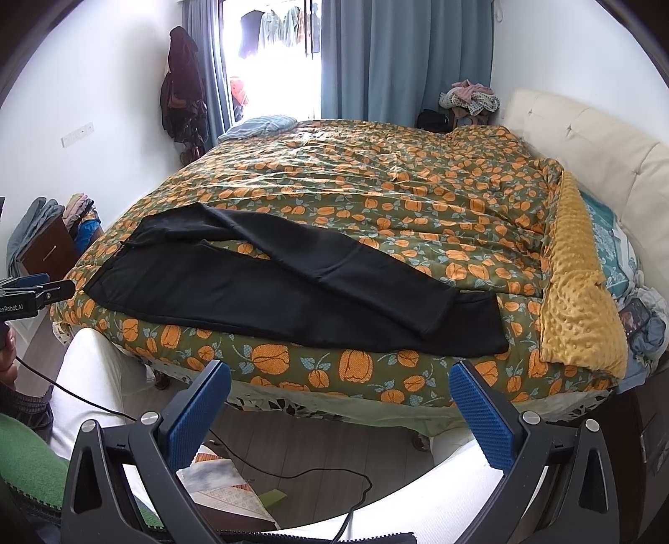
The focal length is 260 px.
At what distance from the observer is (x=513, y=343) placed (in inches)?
15.44

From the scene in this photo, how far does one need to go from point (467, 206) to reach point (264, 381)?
0.816 meters

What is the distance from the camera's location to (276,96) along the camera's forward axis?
9.776 feet

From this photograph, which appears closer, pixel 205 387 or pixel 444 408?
pixel 205 387

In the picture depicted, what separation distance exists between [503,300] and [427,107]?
2905 mm

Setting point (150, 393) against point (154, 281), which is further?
point (150, 393)

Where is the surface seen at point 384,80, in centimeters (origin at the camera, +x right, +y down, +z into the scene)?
(52.2, -219.7, 205.1)

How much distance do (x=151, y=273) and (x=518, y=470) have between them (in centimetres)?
71.3

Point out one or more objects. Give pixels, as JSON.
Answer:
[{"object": "cream headboard", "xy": [593, 138]}, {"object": "yellow dotted blanket", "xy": [581, 293]}]

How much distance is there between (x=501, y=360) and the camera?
380mm

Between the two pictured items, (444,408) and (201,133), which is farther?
(201,133)

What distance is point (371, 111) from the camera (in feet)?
7.903

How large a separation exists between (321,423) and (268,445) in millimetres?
208

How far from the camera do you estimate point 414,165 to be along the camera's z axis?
104.7 cm

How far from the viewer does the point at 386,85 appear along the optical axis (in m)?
2.078

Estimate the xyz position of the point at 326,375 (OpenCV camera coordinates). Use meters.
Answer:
(-0.014, 0.141, 0.400)

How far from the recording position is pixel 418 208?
74.1 centimetres

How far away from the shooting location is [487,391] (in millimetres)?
89
